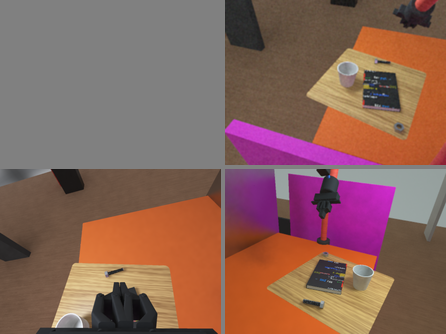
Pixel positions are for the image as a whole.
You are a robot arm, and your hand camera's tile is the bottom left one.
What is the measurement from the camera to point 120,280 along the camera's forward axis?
1.471ft

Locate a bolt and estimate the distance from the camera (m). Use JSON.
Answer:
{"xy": [112, 272], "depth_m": 0.455}

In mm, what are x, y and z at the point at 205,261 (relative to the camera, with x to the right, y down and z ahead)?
(363, 36, 419)

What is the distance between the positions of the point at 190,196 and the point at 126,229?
174.7cm

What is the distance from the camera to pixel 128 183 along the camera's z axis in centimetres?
227.1

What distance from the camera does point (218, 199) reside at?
1.755ft

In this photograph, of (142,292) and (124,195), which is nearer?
(142,292)

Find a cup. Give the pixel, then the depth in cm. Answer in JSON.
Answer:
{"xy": [72, 321], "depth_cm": 38.2}

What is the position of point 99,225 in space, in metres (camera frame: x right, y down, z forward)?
(-0.062, -0.152, 0.648)

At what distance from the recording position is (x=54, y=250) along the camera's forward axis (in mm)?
1694

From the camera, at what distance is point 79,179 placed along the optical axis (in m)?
2.363

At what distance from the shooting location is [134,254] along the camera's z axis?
0.499 meters

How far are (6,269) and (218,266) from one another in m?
2.409

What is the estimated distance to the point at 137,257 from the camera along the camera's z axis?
1.600 ft

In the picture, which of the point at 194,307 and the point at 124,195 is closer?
the point at 194,307

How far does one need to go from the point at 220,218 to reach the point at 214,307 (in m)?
0.407

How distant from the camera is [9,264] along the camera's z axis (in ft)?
5.737

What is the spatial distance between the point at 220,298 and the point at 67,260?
1.522 meters

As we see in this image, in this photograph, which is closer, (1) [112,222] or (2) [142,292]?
(2) [142,292]
